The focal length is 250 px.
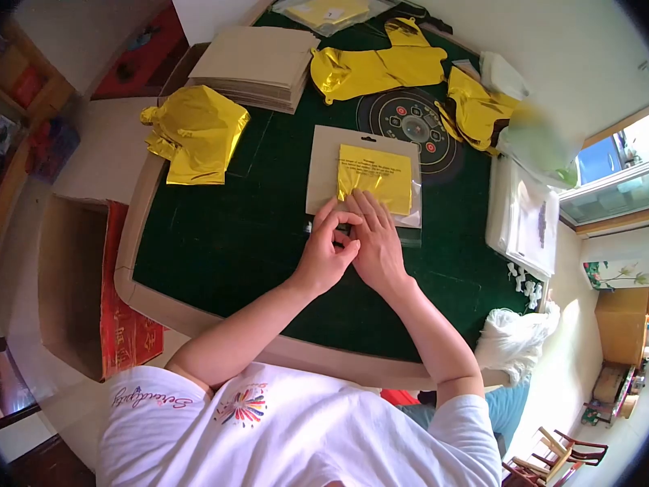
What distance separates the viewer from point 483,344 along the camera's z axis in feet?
1.21

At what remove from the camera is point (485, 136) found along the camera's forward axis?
1.428 feet

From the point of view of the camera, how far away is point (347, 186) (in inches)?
15.29

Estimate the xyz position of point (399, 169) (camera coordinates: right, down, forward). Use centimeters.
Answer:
(12.9, -12.7, 40.1)

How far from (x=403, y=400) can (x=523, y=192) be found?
867 millimetres

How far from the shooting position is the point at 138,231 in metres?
0.34

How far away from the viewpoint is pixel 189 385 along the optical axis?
0.719 ft

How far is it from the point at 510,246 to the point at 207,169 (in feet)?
1.83

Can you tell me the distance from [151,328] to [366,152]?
66.5 centimetres

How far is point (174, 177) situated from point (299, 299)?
0.27 meters

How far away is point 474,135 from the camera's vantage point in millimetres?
434

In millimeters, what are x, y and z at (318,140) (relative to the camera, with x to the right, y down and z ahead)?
(-10, -175, 397)

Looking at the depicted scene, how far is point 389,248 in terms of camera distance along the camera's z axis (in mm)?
354

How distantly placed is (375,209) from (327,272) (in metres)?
0.14

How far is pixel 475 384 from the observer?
297mm

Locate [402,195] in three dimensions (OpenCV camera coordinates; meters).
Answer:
(0.130, -0.079, 0.397)

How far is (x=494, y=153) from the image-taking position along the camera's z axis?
0.45 meters
